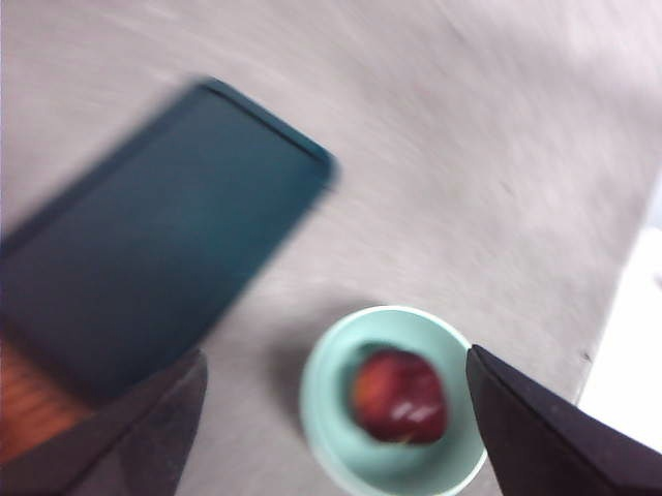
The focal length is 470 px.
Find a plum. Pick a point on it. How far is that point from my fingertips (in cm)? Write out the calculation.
Where the fingertips would meet: pixel (342, 361), depth ≈ 12.3 cm
Plum: pixel (402, 395), depth ≈ 29.8 cm
Forward = object depth - fingertip depth = 29.8 - 12.3 = 17.5 cm
Right of the fingertips ≈ 3.9 cm
Down from the fingertips ≈ 6.3 cm
Total distance = √(forward² + right² + down²) = √(17.5² + 3.9² + 6.3²) = 19.0 cm
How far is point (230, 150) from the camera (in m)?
0.41
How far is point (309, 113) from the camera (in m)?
0.44
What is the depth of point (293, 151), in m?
0.42
